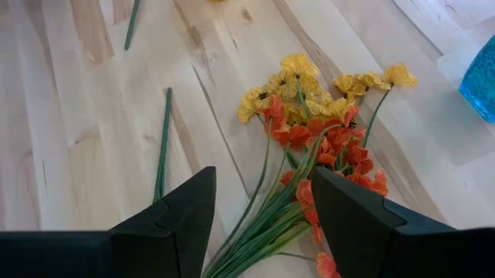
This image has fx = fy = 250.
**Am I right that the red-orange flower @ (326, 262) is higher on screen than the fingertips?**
no

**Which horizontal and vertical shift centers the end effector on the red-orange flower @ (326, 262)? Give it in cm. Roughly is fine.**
right by 5 centimeters; down by 10 centimeters

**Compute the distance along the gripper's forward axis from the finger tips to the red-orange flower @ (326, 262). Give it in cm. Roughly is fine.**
approx. 5 centimeters

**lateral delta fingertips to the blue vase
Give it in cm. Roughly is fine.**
right by 18 centimeters

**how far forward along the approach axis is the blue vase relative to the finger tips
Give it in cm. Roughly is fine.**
approx. 11 centimeters

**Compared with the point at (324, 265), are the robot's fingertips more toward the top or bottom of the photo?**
top

